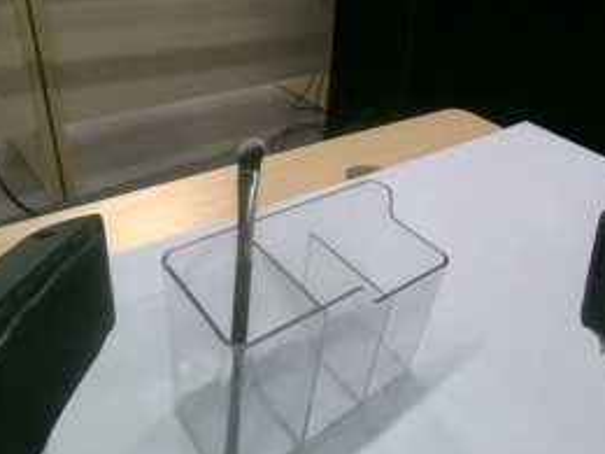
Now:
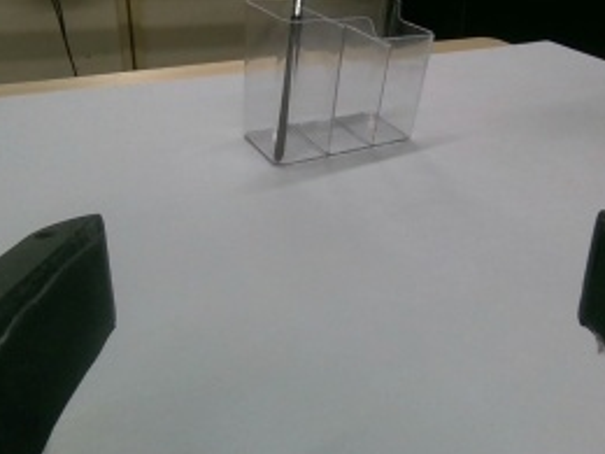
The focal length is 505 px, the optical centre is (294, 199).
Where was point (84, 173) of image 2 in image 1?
out of view
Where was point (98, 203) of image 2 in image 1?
out of view
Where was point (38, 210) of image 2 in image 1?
out of view
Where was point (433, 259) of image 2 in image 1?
out of view
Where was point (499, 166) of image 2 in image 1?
[535, 417]
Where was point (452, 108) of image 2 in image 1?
[449, 279]
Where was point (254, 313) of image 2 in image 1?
out of view
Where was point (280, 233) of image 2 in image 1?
out of view
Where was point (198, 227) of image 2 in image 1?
out of view
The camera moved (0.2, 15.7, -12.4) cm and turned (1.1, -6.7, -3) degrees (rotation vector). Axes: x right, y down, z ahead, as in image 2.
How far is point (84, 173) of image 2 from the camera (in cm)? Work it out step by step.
Same point in image 1: out of view, so can't triangulate
Depth ≈ 32.5 cm
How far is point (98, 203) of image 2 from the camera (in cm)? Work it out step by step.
Same point in image 1: out of view, so can't triangulate
Depth ≈ 29.8 cm
